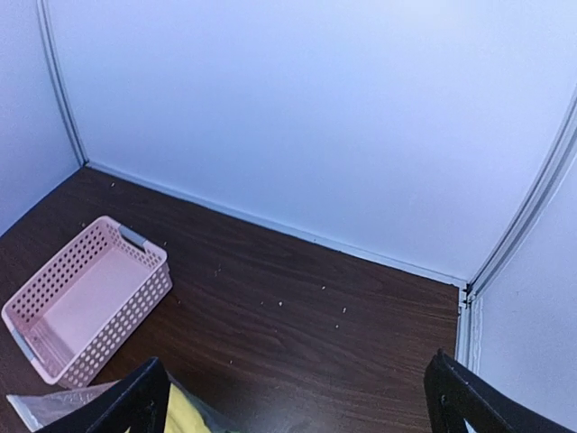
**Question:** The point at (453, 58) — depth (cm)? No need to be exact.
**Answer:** It's roughly 35 cm from the lens.

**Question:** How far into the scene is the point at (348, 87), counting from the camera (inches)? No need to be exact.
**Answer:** Its depth is about 17 in.

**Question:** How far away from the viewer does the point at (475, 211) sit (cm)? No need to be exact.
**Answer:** Around 48 cm.

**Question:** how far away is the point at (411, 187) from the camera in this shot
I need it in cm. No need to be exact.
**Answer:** The depth is 50 cm.

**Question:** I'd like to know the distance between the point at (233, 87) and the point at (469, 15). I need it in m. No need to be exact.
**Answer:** Estimated: 0.41 m.

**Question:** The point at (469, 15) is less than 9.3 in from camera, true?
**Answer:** No

